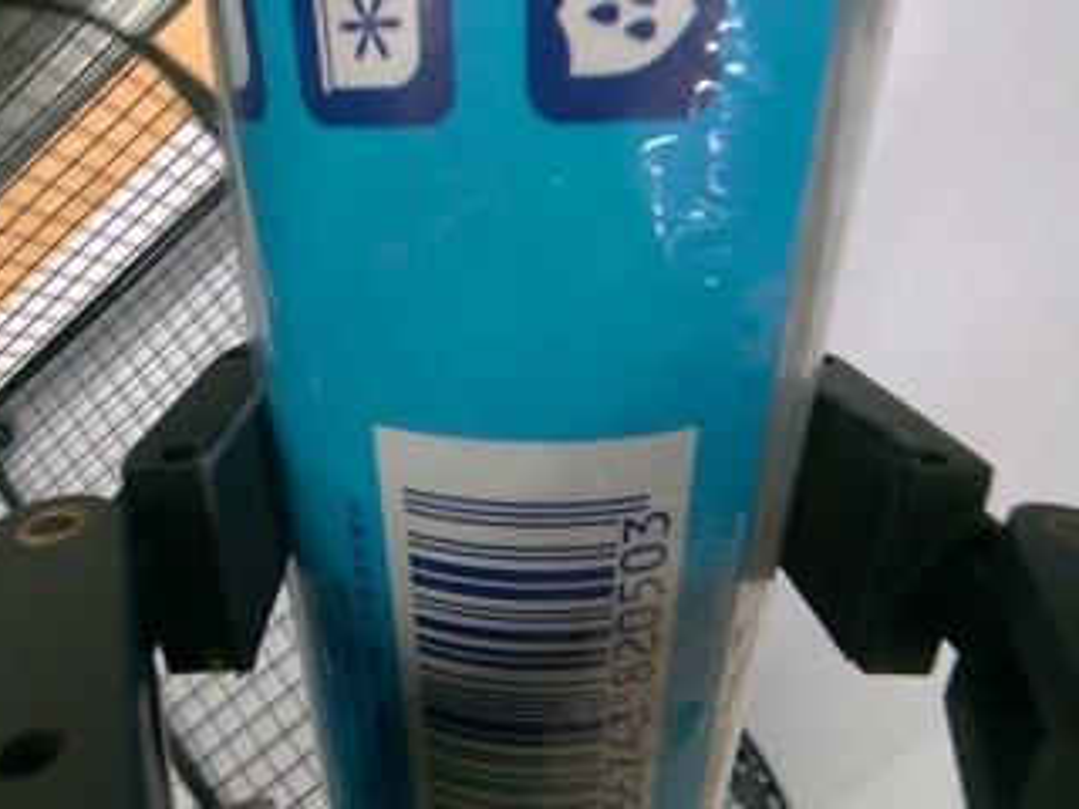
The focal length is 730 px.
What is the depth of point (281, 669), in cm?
31.7
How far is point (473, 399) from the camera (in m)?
0.062
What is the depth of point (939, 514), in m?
0.076
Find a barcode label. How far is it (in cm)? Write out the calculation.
Location: (531, 527)
Opposite edges: (396, 618), (672, 618)
Size in pixels = 672 - 396 = 276 px
Real size ≈ 2.7 cm
Depth = focal length · real size / size in pixels = 730 · 2.7 / 276 = 7.1 cm
